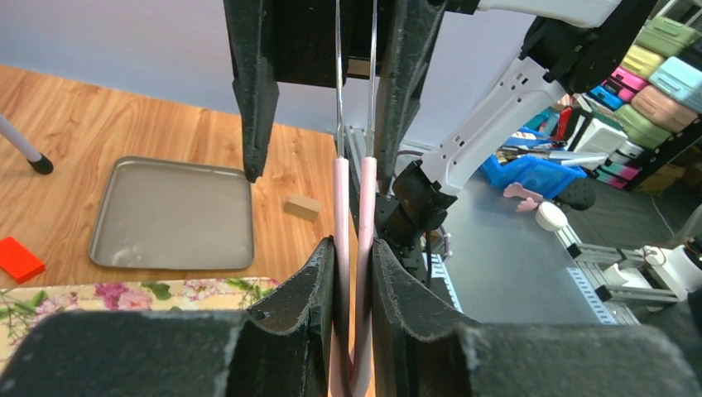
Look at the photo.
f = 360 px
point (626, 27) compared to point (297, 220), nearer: Point (626, 27).
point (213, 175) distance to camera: 553 mm.
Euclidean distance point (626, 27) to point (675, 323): 737 mm.
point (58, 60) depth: 601 mm.
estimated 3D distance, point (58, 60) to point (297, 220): 495 mm.
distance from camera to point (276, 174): 613 mm.
